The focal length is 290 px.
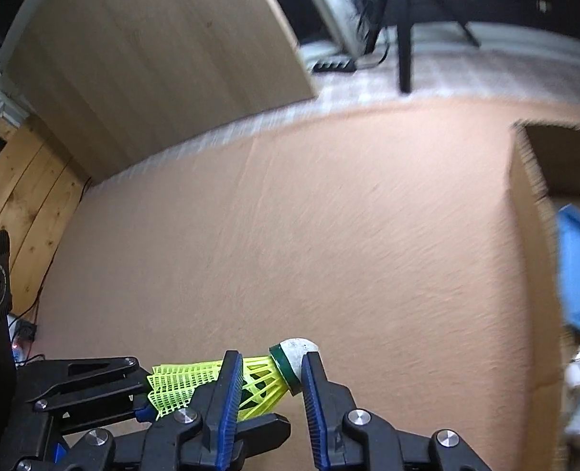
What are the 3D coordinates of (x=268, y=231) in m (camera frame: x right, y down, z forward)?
(-0.021, -0.004, 0.298)

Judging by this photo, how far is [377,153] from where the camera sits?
0.294 m

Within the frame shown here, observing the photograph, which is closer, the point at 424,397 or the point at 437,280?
the point at 424,397

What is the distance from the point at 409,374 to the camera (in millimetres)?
176

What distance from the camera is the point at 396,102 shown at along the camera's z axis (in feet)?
1.085

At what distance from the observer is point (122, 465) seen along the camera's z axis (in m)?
0.049

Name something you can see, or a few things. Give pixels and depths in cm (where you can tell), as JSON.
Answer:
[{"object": "wooden board", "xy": [154, 63], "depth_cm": 37.5}, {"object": "box", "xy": [531, 240]}, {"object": "shuttlecock", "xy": [263, 379], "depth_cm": 11.8}]

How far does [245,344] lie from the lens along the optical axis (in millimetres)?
241

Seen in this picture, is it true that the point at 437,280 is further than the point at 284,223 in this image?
No

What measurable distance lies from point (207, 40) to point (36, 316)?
0.648m

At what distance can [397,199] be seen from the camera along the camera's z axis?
0.255 metres

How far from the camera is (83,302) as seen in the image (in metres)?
0.406

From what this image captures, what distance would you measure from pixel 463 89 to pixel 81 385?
46.6 cm

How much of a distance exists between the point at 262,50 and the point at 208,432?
16.43 inches

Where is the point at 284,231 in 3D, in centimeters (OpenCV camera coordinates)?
(-0.6, -0.4, 29.0)

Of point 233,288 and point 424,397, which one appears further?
point 233,288

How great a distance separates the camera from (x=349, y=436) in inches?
2.64

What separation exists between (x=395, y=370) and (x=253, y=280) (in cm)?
15.2
